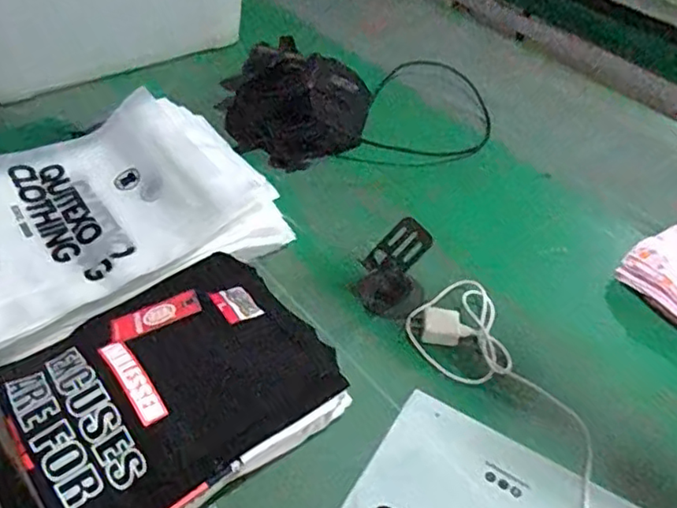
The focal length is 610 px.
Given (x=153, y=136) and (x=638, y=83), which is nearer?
(x=153, y=136)

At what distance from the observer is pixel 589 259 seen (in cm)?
87.5

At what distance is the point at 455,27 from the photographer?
161.0 cm

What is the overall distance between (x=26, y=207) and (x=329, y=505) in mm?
539

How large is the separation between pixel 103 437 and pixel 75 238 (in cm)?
31.2

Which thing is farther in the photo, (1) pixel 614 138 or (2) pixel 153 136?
(1) pixel 614 138

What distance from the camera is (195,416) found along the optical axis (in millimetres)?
556

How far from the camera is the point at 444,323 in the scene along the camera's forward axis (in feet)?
2.42

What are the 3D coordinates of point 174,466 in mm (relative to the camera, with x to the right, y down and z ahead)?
(-144, 186, 538)

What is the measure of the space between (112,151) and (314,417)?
503 millimetres

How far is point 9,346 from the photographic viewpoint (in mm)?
645

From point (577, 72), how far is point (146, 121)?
1060 mm

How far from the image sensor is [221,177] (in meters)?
0.78

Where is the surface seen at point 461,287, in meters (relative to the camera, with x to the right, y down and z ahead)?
(0.157, 0.043, 0.781)

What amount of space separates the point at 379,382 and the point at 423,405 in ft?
0.17

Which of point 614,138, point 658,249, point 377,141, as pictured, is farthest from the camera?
point 614,138

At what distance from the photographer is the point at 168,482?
534mm

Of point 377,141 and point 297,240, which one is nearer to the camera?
point 297,240

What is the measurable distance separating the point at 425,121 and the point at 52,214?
636 millimetres

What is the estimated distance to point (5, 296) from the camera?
683 millimetres

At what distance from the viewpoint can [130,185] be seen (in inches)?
32.82

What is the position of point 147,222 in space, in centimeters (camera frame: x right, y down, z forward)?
(-24.4, -4.0, 78.2)

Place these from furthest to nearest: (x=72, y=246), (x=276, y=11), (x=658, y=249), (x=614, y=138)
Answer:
(x=276, y=11) > (x=614, y=138) > (x=658, y=249) > (x=72, y=246)
